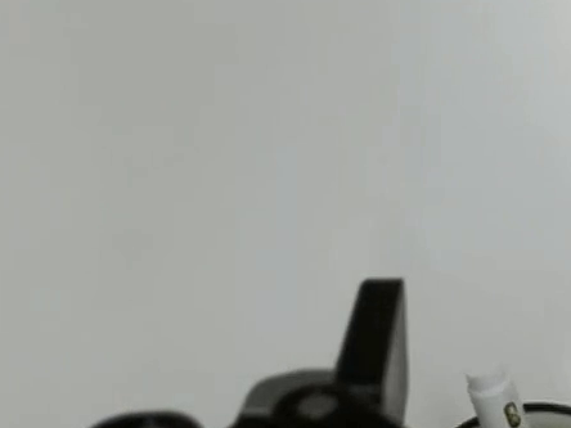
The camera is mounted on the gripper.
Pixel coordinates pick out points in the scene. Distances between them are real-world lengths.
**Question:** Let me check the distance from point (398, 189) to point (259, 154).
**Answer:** 0.082 metres

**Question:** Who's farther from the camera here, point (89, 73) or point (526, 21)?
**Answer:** Point (89, 73)

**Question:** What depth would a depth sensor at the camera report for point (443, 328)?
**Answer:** 0.421 metres

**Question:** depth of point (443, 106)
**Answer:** 0.473 metres

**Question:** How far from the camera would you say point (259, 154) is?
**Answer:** 0.505 metres

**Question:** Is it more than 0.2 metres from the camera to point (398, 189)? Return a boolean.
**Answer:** True

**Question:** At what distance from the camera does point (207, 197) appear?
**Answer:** 0.505 metres

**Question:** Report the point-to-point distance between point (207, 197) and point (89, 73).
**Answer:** 0.123 metres

